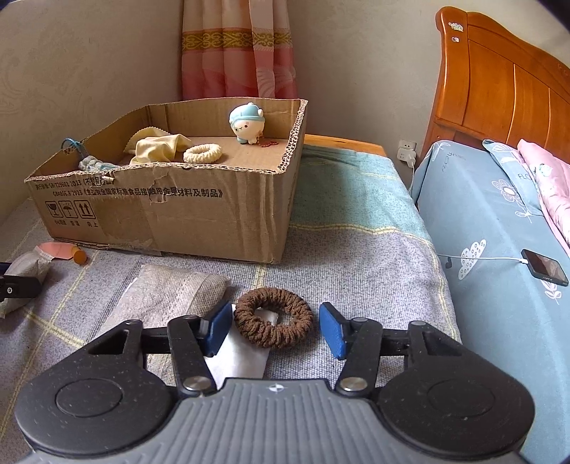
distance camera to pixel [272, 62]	69.3 cm.
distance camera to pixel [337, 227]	23.2 cm.
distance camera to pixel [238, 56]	63.6 cm.
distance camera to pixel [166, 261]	20.1 cm.
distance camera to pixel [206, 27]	57.2 cm.
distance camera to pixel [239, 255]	18.9 cm.
